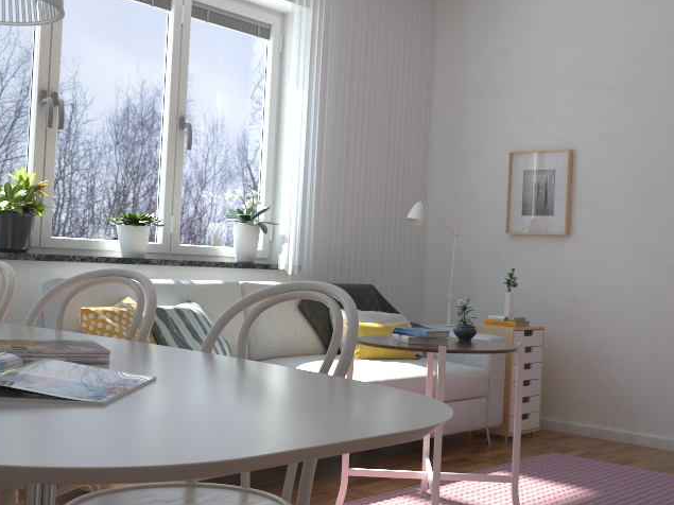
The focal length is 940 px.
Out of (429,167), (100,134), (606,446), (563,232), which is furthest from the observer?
(429,167)

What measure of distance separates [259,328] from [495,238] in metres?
1.94

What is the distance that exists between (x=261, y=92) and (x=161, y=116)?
747 millimetres

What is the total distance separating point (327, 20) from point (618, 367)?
8.72ft

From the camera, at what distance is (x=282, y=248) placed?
17.6ft

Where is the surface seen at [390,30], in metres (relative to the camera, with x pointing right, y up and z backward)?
(0.34, 1.42, -5.99)

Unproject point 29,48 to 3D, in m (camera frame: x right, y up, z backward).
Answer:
(-1.45, 0.97, -4.55)

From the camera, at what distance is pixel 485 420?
16.4 ft

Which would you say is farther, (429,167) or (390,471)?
(429,167)

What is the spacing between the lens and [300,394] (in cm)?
133

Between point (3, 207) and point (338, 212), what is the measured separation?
6.82ft

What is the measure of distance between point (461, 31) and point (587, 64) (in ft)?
3.31

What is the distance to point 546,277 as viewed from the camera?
5.77 metres

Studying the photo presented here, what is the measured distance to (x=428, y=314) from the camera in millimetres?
6378

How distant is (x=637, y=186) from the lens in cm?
538

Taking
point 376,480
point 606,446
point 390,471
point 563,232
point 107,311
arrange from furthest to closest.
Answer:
1. point 563,232
2. point 606,446
3. point 376,480
4. point 107,311
5. point 390,471

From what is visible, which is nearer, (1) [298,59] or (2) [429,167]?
(1) [298,59]

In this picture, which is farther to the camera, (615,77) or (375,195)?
(375,195)

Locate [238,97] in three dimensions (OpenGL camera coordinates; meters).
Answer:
(-0.57, 0.90, -5.51)

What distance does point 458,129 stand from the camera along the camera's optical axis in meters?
6.27

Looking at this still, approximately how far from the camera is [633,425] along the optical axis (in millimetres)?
5340

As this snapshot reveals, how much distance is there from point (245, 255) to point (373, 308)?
0.80 m

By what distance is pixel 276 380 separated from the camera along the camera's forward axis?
1.47 meters
